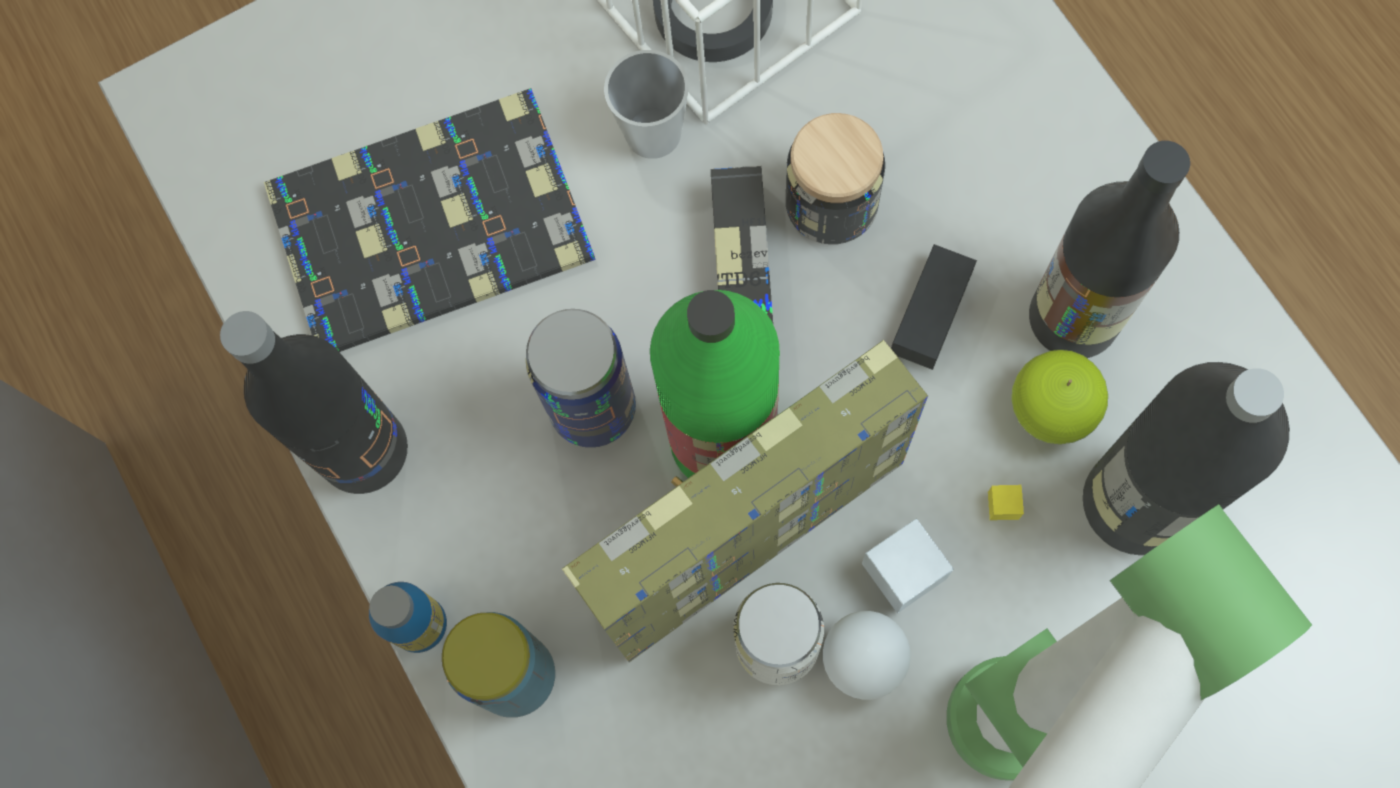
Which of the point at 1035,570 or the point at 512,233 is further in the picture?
the point at 512,233

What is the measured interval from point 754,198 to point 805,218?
47mm

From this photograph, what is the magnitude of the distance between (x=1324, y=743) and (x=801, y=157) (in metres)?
0.605

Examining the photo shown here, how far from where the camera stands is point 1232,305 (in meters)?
1.267

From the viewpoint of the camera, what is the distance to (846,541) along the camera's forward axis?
1.224 meters

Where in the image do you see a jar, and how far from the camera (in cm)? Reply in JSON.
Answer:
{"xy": [778, 633], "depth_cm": 109.5}

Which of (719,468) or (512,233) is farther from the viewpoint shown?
(512,233)

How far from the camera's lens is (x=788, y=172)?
1229mm

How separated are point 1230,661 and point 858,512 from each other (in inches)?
19.38

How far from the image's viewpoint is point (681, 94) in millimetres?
1277

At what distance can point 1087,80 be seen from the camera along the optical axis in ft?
4.362

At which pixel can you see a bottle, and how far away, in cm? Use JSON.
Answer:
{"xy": [407, 617], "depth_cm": 112.6}

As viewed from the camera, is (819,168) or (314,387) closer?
(314,387)

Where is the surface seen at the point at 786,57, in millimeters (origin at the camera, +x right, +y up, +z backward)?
(76, 295, -1337)

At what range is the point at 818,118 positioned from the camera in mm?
1220

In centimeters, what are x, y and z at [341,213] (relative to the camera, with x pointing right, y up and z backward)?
(-30.8, 15.5, -130.9)

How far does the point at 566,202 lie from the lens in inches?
51.32

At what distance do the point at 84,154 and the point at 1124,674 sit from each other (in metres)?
1.797

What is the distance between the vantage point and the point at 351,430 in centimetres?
111.5
